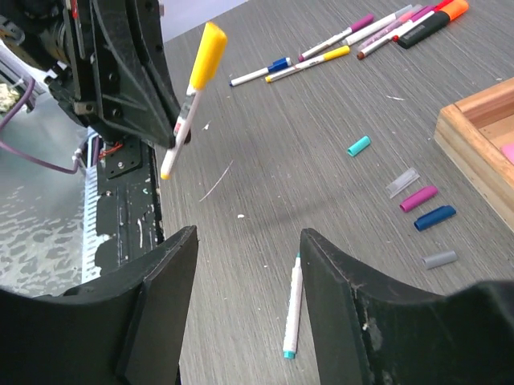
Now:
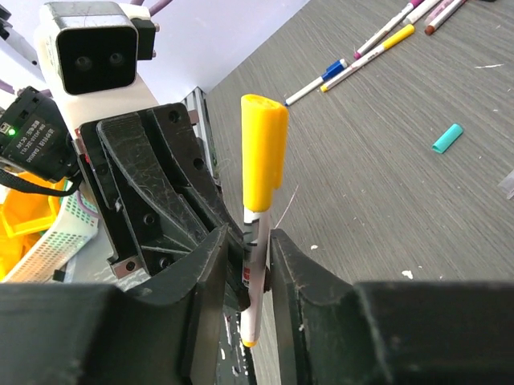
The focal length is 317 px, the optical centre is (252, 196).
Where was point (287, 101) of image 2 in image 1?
[232, 82]
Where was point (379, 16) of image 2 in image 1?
[324, 29]
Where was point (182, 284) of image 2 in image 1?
on the gripper
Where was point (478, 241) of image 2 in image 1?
[366, 225]
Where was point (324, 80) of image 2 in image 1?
[269, 72]
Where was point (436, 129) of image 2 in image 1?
[352, 137]
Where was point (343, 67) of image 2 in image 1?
[287, 65]
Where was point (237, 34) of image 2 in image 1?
[190, 0]
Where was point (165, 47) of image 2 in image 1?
out of view
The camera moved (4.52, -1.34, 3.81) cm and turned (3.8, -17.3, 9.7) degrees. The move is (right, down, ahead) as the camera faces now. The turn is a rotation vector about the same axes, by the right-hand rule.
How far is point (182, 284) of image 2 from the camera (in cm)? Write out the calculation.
Match in image 1: it moves with the camera, so can't triangulate
Depth by eye ≈ 8.0 cm
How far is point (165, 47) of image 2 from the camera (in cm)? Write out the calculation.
Match in image 1: out of view, so can't triangulate
Depth by eye ≈ 71.4 cm
